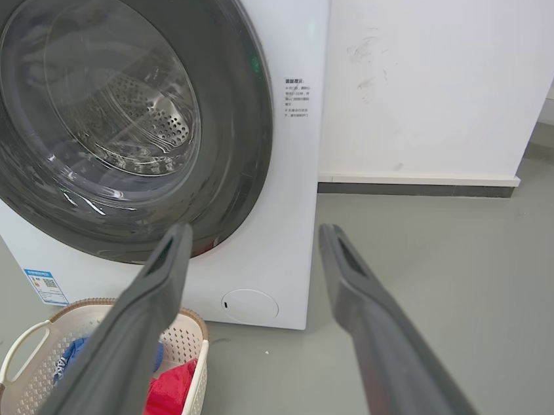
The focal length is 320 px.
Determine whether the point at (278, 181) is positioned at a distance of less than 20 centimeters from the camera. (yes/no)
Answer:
no
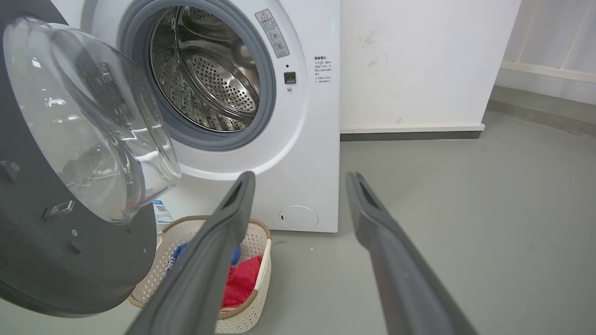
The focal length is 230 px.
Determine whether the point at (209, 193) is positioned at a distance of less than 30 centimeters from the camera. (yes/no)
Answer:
no
